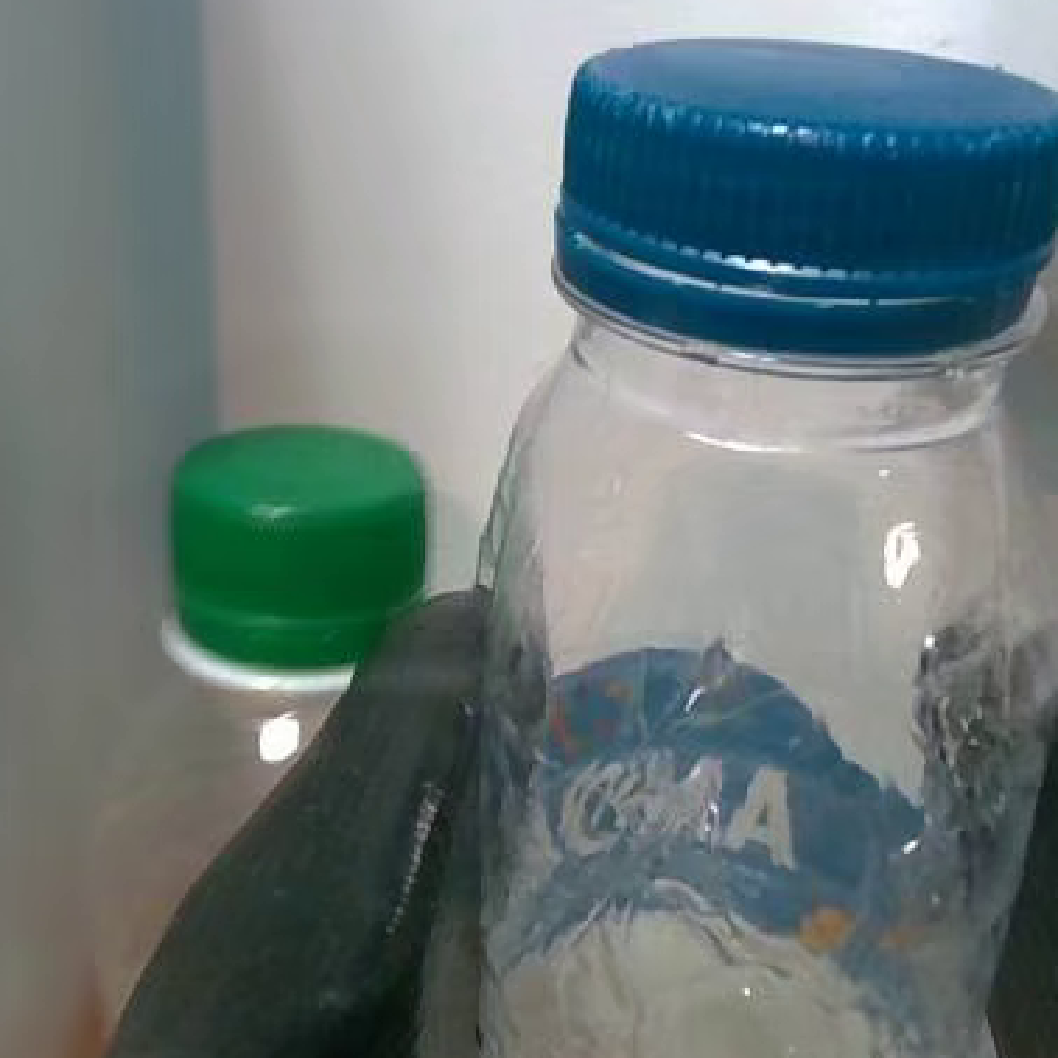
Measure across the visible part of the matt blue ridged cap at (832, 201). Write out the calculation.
True size ≈ 2.8 cm
Edges: (564, 173), (1057, 225)
Size in pixels = √((1057 - 564)² + (225 - 173)²) = 496 px
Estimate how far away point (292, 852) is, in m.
0.065
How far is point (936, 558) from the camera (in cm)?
7.0
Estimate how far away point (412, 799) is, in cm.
6.7
